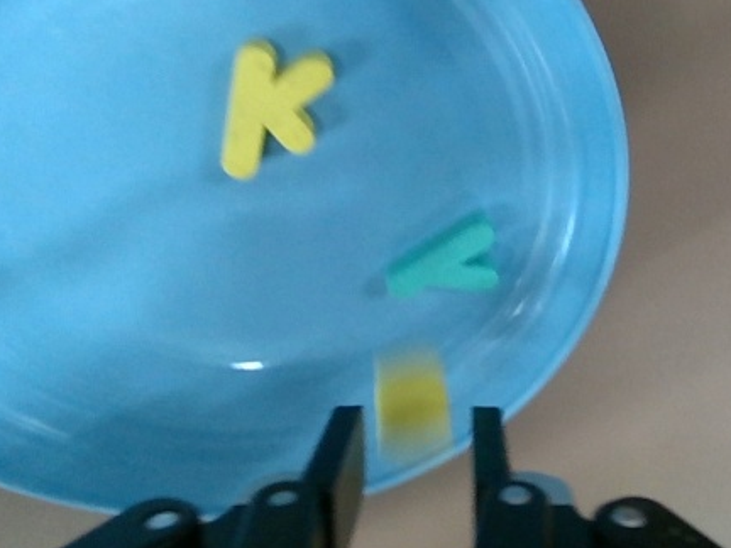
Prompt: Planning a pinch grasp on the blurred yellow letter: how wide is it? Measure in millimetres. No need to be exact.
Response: 22 millimetres.

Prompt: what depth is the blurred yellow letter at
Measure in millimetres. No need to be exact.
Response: 197 millimetres.

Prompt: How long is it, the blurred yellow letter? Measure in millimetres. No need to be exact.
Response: 32 millimetres.

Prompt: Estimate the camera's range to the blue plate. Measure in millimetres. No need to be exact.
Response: 179 millimetres.

